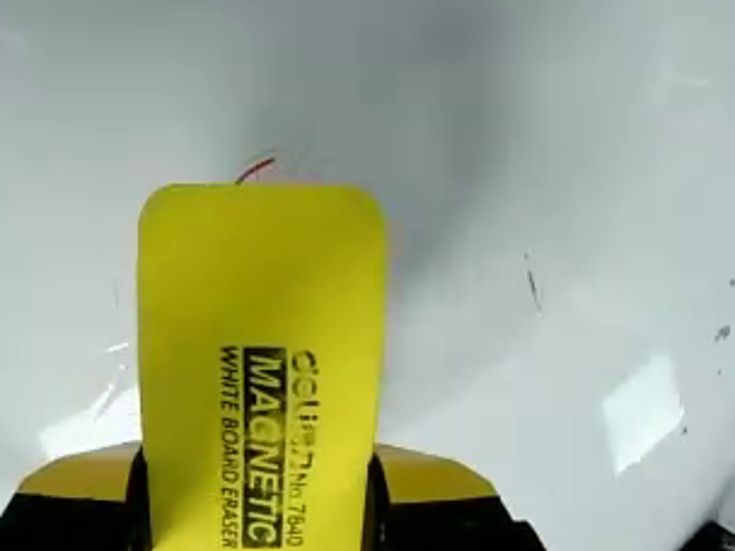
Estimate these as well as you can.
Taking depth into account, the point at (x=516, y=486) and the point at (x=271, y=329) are 18 centimetres apart.
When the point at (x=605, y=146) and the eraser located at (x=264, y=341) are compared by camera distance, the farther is the point at (x=605, y=146).
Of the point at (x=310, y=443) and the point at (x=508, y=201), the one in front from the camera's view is the point at (x=310, y=443).
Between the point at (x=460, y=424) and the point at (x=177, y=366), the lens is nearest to the point at (x=177, y=366).
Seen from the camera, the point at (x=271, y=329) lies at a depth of 9 centimetres.
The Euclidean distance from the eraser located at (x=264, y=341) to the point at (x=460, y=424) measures 14 centimetres.
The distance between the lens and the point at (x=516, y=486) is 21 centimetres.
